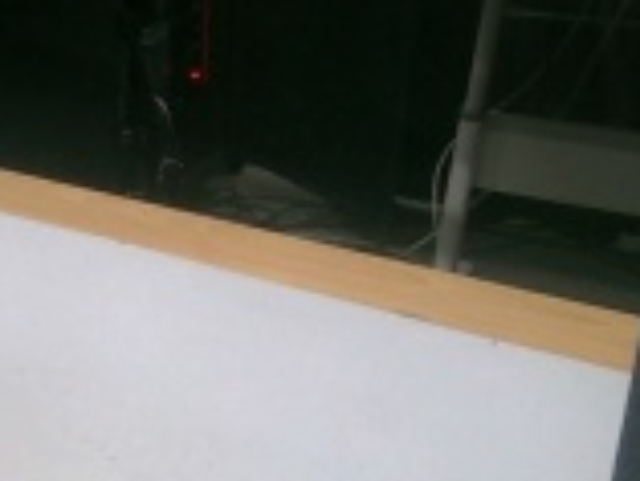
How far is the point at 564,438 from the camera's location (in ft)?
1.194

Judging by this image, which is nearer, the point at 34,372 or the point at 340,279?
the point at 34,372

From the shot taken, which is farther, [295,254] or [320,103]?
[320,103]

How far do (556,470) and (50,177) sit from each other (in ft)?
4.749

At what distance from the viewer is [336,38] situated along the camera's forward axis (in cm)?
192.8

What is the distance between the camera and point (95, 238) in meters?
0.483

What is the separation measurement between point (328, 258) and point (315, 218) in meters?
1.565

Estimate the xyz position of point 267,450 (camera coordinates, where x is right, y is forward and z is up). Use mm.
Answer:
(-20, 334, -79)

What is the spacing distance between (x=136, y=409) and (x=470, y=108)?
146.2 cm

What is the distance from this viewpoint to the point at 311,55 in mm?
1987

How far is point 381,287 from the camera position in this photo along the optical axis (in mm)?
504

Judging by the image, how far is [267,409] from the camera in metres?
0.357

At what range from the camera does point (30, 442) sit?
31.9 cm

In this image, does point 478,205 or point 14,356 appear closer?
point 14,356

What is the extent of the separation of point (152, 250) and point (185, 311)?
0.216 ft

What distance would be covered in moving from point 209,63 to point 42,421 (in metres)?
1.941

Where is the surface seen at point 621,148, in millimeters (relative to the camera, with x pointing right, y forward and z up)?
(511, 1730, 158)

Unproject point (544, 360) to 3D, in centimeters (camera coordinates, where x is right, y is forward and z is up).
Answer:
(9.4, 41.4, -5.3)

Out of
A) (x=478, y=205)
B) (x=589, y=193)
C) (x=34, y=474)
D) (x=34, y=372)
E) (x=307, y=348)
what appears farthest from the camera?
(x=478, y=205)

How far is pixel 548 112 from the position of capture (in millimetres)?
2024

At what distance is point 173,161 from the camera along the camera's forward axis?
6.886 ft

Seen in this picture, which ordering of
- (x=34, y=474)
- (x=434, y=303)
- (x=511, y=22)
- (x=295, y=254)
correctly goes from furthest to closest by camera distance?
(x=511, y=22) > (x=295, y=254) > (x=434, y=303) > (x=34, y=474)

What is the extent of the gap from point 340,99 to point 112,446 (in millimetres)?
1694
